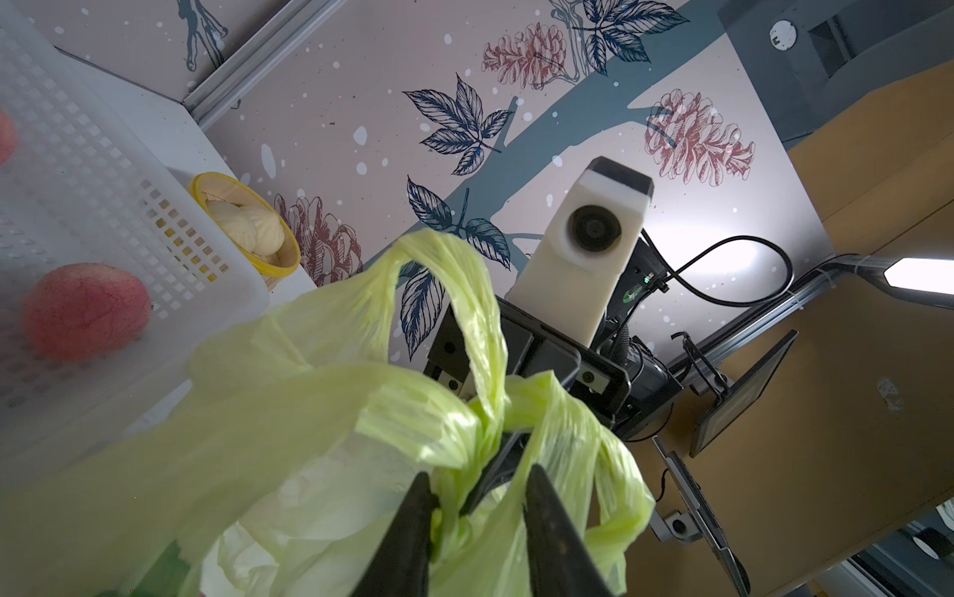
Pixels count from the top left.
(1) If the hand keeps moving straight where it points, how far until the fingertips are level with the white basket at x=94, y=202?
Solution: 24.5 centimetres forward.
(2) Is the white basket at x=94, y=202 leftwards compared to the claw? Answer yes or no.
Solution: yes
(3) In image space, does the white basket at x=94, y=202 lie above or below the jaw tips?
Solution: Above.
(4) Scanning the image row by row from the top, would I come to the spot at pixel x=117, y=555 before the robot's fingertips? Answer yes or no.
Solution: No.
